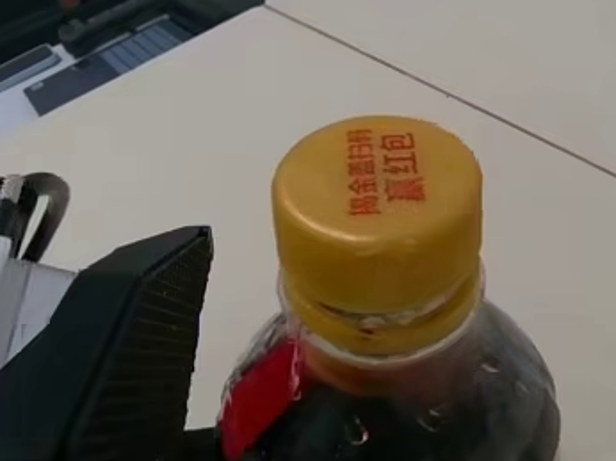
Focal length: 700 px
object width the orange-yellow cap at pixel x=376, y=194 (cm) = 2.6
